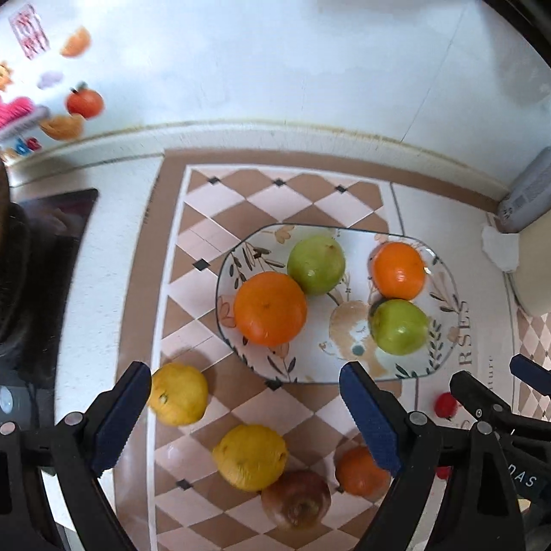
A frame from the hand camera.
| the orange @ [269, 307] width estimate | 61 mm |
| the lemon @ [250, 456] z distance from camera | 175 mm |
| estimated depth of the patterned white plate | 249 mm |
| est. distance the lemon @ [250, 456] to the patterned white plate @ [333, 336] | 139 mm |
